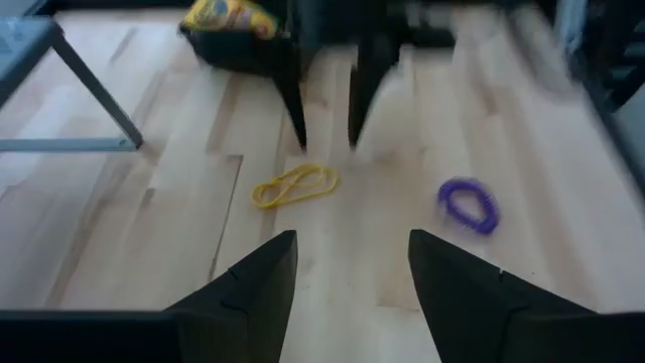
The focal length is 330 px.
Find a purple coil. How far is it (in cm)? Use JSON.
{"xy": [485, 225], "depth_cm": 26.4}
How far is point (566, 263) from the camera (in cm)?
25.5
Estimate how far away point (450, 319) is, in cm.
7.9
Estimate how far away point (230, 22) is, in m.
0.375
